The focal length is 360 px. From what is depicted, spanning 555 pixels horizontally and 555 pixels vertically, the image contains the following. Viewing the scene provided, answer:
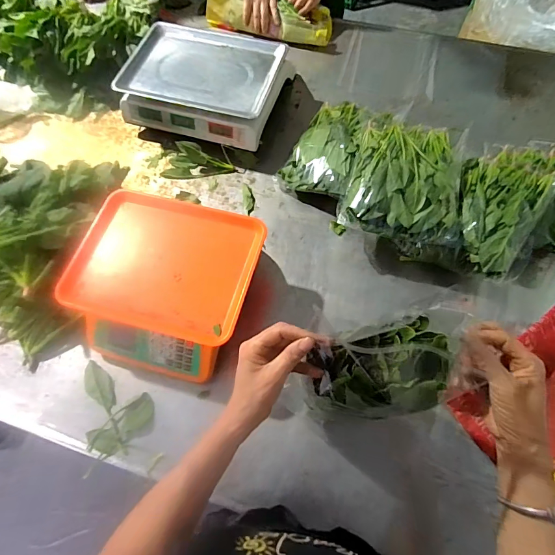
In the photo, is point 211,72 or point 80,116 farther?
point 80,116

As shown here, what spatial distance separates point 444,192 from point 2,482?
160.0cm

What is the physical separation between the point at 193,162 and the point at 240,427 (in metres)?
0.64

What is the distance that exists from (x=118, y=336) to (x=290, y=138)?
0.60m

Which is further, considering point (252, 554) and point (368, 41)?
point (368, 41)

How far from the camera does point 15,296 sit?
0.62 m

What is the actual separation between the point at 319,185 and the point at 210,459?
550mm

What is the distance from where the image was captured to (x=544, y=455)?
34.6 cm

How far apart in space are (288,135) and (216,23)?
0.46 metres

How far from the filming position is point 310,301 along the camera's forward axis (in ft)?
2.28

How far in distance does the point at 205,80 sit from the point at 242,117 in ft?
0.46

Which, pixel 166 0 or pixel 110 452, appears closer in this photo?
pixel 110 452

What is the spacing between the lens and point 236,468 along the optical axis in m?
0.58

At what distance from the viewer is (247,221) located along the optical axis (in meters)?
0.63

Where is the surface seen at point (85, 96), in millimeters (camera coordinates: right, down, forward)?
(-487, -459, 921)

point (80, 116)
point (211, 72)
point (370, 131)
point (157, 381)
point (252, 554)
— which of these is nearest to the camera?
point (252, 554)

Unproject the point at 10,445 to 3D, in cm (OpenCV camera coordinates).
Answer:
(-91.0, 57.2, 123.5)

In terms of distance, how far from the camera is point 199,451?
1.247ft

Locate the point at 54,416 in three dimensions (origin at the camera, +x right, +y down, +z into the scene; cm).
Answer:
(-38.0, 23.8, 61.9)

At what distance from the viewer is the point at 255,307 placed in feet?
2.28

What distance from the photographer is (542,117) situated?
851 millimetres

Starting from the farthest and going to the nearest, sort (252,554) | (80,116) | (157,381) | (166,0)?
(166,0) > (80,116) > (157,381) > (252,554)

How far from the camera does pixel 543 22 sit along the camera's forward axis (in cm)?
128.7
